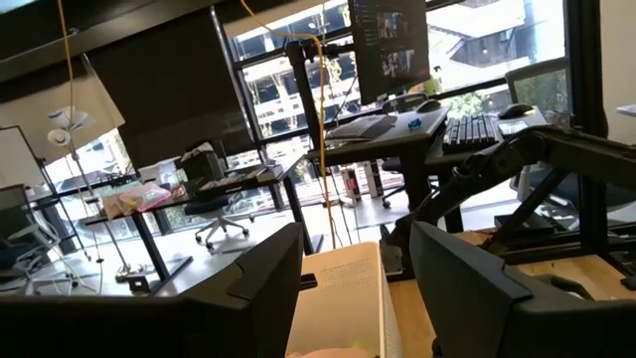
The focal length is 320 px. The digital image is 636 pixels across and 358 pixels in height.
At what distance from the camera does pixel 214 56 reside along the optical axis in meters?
3.170

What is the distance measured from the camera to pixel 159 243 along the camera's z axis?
144.36 inches

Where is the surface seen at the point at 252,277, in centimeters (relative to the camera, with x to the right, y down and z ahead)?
(-1.4, 2.0, 6.6)

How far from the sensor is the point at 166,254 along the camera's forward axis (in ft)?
10.882

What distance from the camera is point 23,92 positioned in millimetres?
3284

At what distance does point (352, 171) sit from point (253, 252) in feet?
10.539

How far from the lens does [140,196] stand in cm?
219.6

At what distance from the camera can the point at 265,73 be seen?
130.11 inches

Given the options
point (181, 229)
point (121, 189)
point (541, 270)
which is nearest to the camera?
point (541, 270)

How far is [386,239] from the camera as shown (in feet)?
2.768

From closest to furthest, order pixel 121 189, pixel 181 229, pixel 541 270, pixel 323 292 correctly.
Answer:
1. pixel 323 292
2. pixel 541 270
3. pixel 121 189
4. pixel 181 229

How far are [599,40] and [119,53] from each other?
379.6cm

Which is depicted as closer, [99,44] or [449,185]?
[449,185]

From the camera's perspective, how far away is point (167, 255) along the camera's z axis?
3.280 metres

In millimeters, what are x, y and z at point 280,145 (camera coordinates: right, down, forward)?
(-433, -393, 3462)

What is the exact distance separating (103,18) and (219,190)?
2375 mm

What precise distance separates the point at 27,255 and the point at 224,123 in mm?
2155

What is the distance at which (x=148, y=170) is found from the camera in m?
2.513

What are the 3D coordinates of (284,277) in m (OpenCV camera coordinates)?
(-0.009, 0.024, 0.080)

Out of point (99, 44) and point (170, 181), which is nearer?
point (170, 181)

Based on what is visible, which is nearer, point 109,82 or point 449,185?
point 449,185

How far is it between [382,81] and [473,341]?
111.5 centimetres

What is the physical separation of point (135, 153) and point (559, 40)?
4426mm
